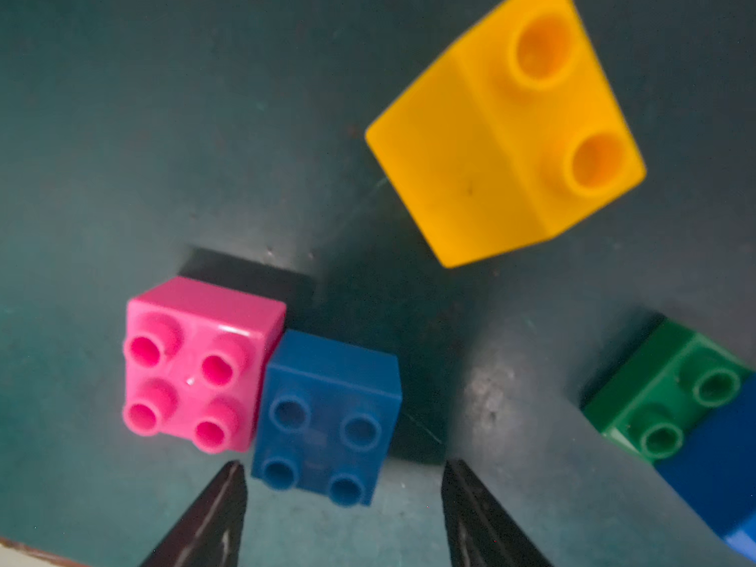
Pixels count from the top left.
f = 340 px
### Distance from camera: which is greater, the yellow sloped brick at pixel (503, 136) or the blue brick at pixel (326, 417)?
blue brick

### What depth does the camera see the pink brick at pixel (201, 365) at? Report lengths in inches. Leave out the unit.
2.9

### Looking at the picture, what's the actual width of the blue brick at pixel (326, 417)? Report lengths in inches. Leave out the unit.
1.2

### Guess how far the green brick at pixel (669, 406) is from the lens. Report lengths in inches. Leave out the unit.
3.2

